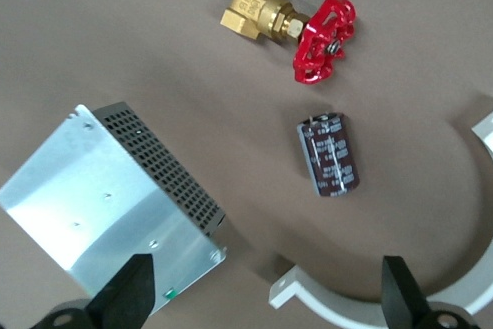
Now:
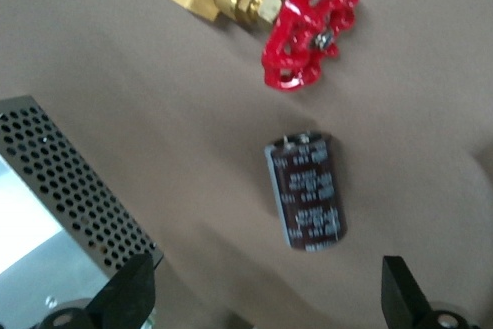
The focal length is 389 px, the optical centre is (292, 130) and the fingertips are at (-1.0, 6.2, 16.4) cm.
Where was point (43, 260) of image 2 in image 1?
[148, 214]
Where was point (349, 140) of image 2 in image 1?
[357, 117]
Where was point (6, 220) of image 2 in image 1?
[122, 187]
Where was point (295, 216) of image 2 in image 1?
[321, 171]
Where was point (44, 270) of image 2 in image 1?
[149, 221]
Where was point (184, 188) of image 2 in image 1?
[238, 161]
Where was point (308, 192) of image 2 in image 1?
[329, 153]
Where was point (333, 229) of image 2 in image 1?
[349, 179]
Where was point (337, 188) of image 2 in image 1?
[350, 150]
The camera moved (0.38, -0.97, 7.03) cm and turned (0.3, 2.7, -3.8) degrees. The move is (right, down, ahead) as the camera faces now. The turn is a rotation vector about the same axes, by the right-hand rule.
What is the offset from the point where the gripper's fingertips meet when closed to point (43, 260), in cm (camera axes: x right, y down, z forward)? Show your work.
In image 1: (148, 214)
Lens distortion: small
Corrected for the turn = (148, 214) rotated by (-0.3, -2.7, 3.8) degrees = (121, 207)
Disparity in x = 121 − 43 = 78 px
Pixels from centre = 121 − 292 = -171 px
Depth = (focal length × move right − pixels from centre × move ahead) / disparity = (389 × 0.38 − (-171) × 7.03) / 78 = (147.82 − (-1202.13)) / 78 = 1349.95 / 78 = 17.3 cm
Right of the camera ≈ -11.2 cm
Down from the camera ≈ 5.9 cm
Offset = (right, down, depth) − fingertips = (-11.2, 5.9, 17.3) − (-1.0, 6.2, 16.4) = (-10.2, -0.3, 0.9) cm
Between the fingers? no
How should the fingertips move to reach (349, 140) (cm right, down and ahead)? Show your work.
In image 1: (357, 117)
Lens distortion: small
Corrected for the turn = (357, 117) rotated by (-0.3, -2.7, 3.8) degrees = (339, 123)
Disparity in y = 123 − 140 = -17 px
Pixels from centre = 123 − 130 = -7 px
Depth = (focal length × move down − pixels from centre × move ahead) / disparity = (389 × (-0.97) − (-7) × 7.03) / (-17) = (-377.33 − (-49.21)) / (-17) = -328.12 / (-17) = 19.3 cm
Right of the camera = (x − centre x) × depth / focal length = (349 − 292) × 19.3 / 389 = 2.8 cm
Down from the camera = (y − centre y) × depth / focal length = (140 − 130) × 19.3 / 389 = 0.5 cm
Offset = (right, down, depth) − fingertips = (2.8, 0.5, 19.3) − (-1.0, 6.2, 16.4) = (3.8, -5.7, 2.9) cm
Between the fingers? no
